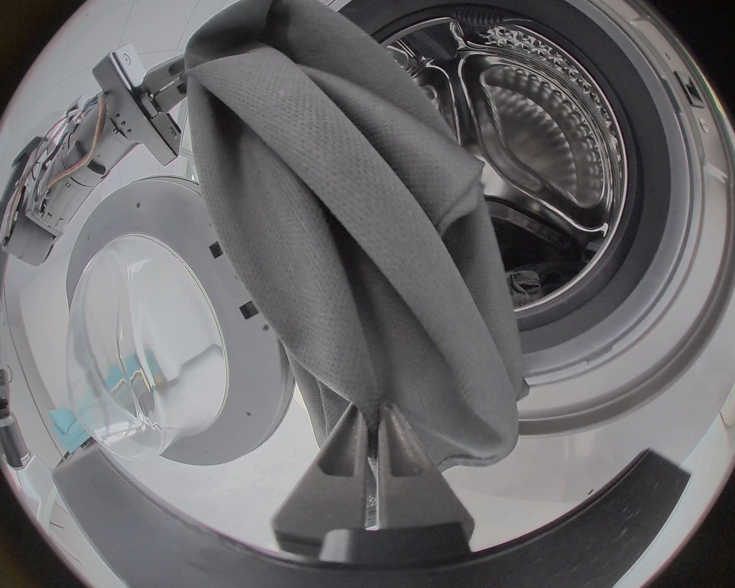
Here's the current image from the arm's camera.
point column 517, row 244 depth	313 mm
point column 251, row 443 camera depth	220 mm
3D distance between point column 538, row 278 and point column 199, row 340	426 mm
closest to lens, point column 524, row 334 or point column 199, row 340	Point column 524, row 334
